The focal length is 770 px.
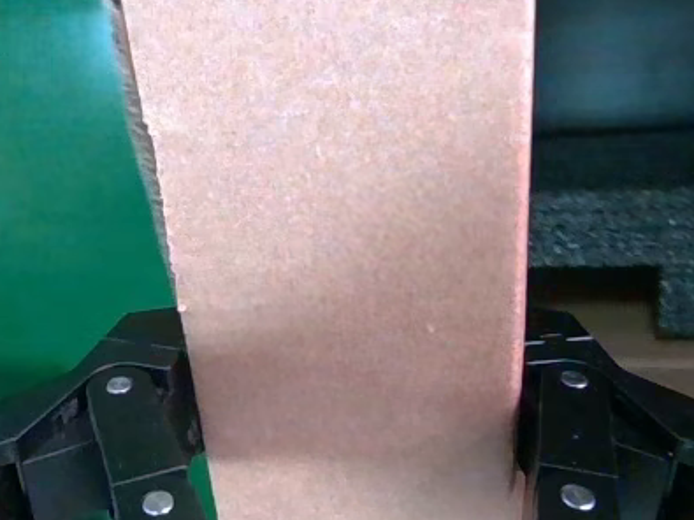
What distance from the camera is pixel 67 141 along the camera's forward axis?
1.428 m

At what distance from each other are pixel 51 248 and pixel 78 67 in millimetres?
413

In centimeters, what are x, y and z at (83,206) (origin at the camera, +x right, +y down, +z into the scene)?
(-52.6, -10.7, 149.0)

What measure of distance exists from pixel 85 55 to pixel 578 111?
43.89 inches

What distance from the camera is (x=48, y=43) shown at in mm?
1340

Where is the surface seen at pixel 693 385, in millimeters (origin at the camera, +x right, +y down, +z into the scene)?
(161, 59, 369)

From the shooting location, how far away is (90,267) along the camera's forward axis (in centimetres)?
155.8

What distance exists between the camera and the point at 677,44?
40.8 cm

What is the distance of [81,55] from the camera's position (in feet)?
4.382

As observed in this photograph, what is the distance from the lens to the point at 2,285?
5.433 ft

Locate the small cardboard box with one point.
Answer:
(338,151)

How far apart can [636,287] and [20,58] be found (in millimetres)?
1266

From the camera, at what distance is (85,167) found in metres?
1.445

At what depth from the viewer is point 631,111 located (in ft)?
1.405
